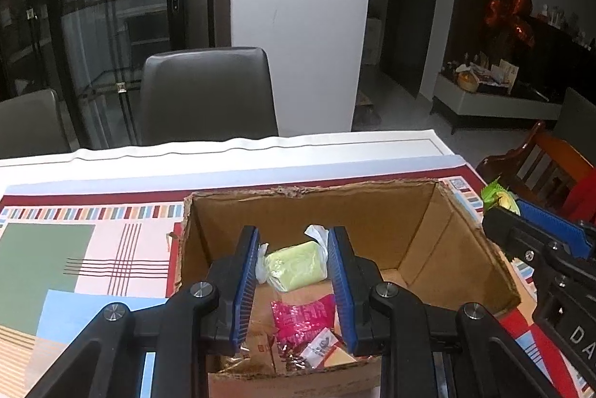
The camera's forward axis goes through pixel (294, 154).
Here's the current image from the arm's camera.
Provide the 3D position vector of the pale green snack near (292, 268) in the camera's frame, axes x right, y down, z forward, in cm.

0.0, 4.4, 11.5

